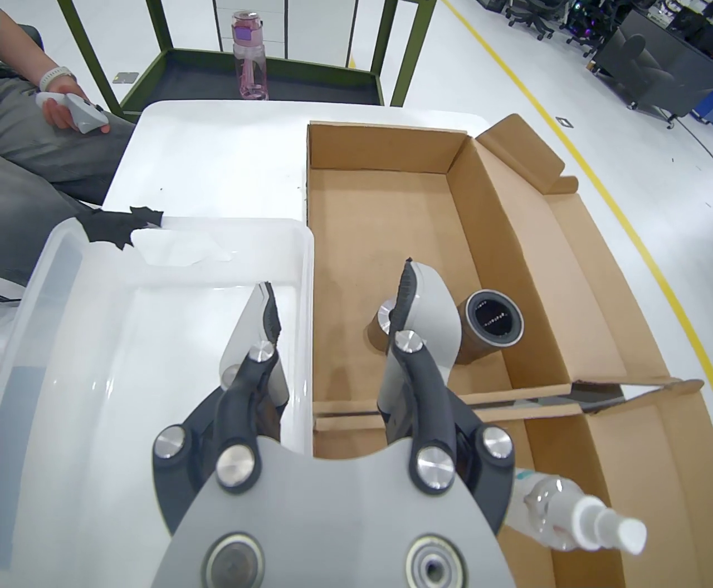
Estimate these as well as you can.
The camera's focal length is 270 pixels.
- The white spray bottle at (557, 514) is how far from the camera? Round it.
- 13 cm
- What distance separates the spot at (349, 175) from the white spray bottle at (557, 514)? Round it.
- 39 cm
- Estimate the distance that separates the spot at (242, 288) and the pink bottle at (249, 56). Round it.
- 64 cm
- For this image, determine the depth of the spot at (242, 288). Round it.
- 29 cm
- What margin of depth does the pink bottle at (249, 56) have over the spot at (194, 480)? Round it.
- 54 cm
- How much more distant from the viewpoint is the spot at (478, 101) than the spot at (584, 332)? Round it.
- 148 cm
